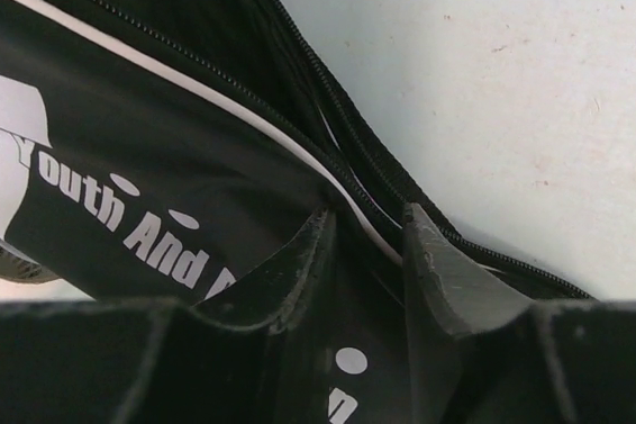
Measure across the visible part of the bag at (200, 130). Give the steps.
Physical size ≈ 14.2 cm
Opposite edges: (55, 272), (299, 35)
Size in the image = √((299 - 55)² + (272 - 35)²) = 340 px
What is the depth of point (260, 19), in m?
0.181
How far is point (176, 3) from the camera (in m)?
0.183
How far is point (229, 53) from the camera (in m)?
0.183
